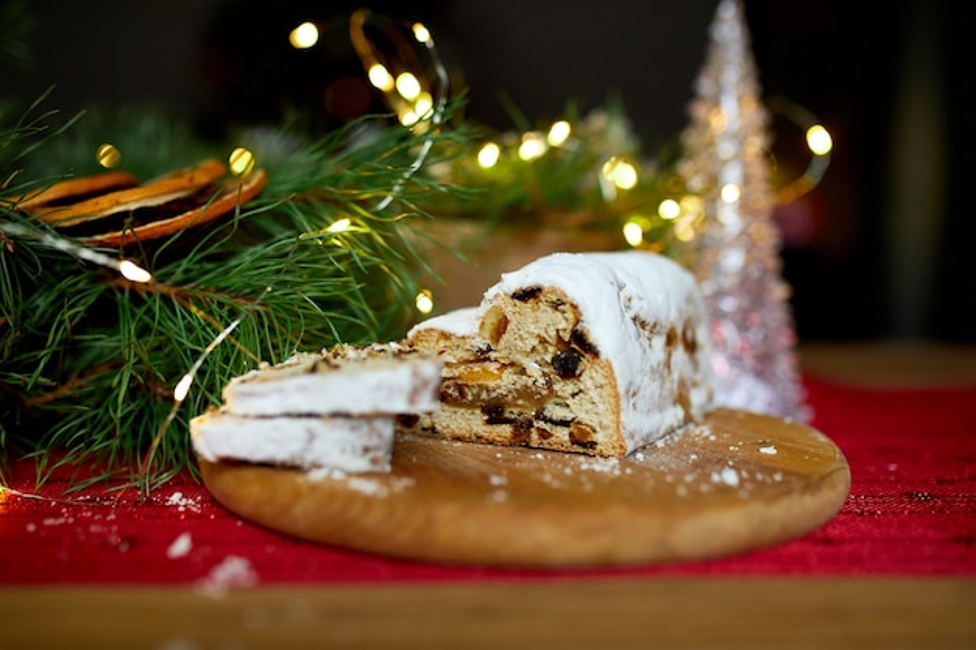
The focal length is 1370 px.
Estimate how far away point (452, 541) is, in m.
0.52
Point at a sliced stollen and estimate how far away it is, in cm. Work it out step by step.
Pixel: (572, 354)
Opposite edges: (442, 382), (707, 332)
Span in pixels = √((707 − 442)² + (382 − 332)²) = 270 px
True span ≈ 13.0 cm
Distance from the camera = focal length × true span ÷ span in pixels = 1370 × 13.0 ÷ 270 = 66.0 cm
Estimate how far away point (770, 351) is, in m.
0.89
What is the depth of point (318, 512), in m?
0.54
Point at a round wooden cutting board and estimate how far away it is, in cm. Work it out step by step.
Pixel: (560, 498)
Opposite edges: (228, 507), (845, 488)
Span in pixels = √((845 − 228)² + (507 − 488)²) = 617 px
True span ≈ 24.9 cm
Distance from the camera = focal length × true span ÷ span in pixels = 1370 × 24.9 ÷ 617 = 55.3 cm
